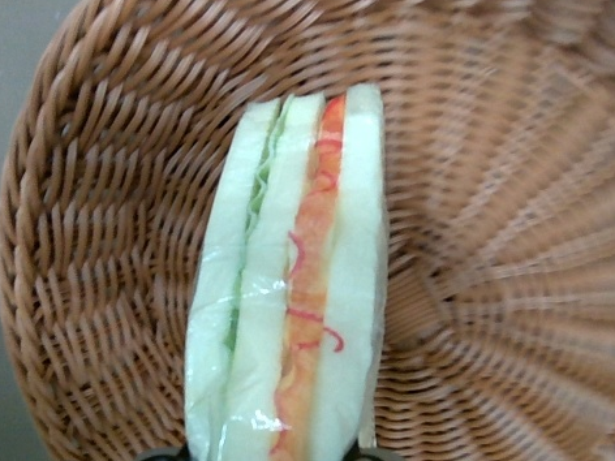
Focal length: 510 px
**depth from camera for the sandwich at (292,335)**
Maybe 13 cm.

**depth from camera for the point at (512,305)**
Maybe 20 cm.

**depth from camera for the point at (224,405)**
Maybe 12 cm.

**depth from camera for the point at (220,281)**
Maybe 14 cm.

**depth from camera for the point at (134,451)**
Maybe 21 cm.

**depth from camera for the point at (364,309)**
Maybe 13 cm.

